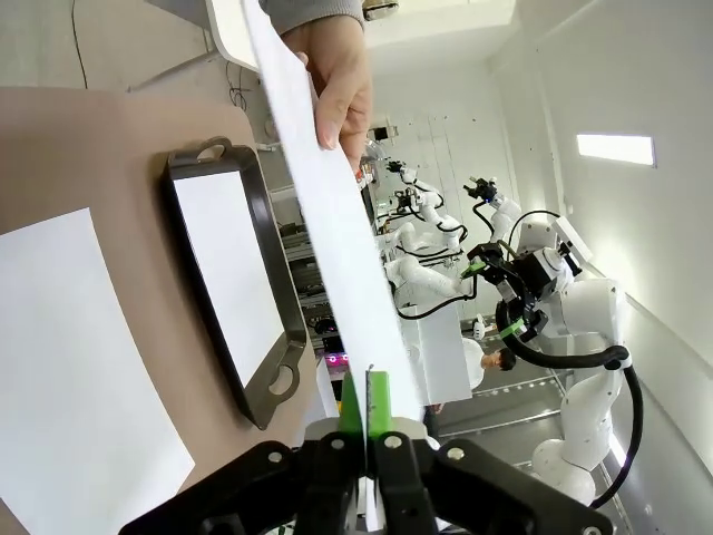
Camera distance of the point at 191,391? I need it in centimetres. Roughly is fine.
43 centimetres
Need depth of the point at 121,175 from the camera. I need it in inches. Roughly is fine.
15 inches
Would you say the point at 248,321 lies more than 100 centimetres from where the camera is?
No
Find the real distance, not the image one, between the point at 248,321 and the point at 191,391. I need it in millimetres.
187 millimetres
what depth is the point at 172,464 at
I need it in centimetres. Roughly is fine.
36 centimetres
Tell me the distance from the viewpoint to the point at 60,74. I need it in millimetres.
1151 millimetres
